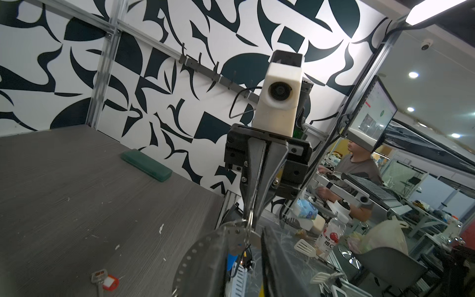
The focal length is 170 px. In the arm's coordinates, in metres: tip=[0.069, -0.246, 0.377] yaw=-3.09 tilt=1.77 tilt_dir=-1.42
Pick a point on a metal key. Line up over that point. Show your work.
Metal key: pixel (99, 275)
Going straight down, the gripper lands: below the image
Offset right in the image ≈ -0.151 m
Offset up in the image ≈ 0.194 m
Image right, in the arm's axes = (cos(yaw), sin(yaw)) = (cos(-3.09), sin(-3.09)) = (-0.999, -0.052)
Image up, in the arm's axes = (-sin(yaw), cos(yaw)) = (0.052, -0.999)
Move = offset right × image right + offset up × image up = -0.151 × (-0.999, -0.052) + 0.194 × (0.052, -0.999) = (0.161, -0.186) m
Target = tip + move = (0.069, -0.246) + (0.161, -0.186) = (0.230, -0.432) m
Distance to move = √(0.161² + (-0.186)²) = 0.246 m
Already lined up (within 0.02 m)? 0.246 ≥ 0.02, so no
